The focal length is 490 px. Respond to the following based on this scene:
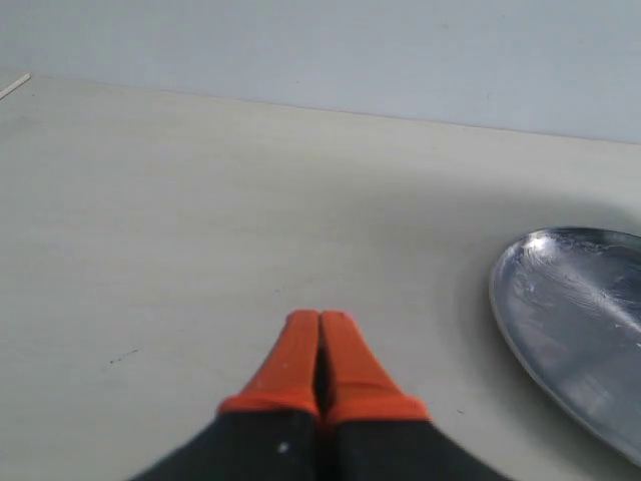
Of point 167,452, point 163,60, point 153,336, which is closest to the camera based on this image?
point 167,452

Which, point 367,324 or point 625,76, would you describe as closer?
point 367,324

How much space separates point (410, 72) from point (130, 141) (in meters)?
0.352

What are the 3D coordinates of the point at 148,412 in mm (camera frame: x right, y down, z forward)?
(-96, 110, 283)

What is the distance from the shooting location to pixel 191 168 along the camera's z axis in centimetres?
50.5

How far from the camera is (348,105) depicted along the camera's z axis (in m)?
0.663

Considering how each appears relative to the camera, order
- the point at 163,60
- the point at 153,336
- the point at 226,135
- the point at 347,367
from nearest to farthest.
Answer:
the point at 347,367 < the point at 153,336 < the point at 226,135 < the point at 163,60

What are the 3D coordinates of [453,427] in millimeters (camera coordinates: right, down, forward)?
(80, 124, 295)

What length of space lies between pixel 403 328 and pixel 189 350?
0.148m

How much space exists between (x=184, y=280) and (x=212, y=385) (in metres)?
0.096

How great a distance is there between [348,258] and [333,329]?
311 mm

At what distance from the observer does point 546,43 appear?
0.614 meters

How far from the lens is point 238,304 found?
358mm

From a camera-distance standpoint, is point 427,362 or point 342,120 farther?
point 342,120

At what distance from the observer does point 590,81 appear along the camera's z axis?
0.642 metres

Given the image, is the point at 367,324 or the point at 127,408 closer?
the point at 127,408

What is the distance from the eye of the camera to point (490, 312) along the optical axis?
380 millimetres

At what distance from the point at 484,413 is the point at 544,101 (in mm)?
488

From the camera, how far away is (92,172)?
1.571ft

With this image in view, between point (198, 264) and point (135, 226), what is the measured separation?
73mm

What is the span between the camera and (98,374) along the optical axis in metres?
0.299

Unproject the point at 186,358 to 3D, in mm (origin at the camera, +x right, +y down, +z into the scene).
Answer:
(-83, 89, 315)

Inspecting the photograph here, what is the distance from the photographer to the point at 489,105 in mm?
662
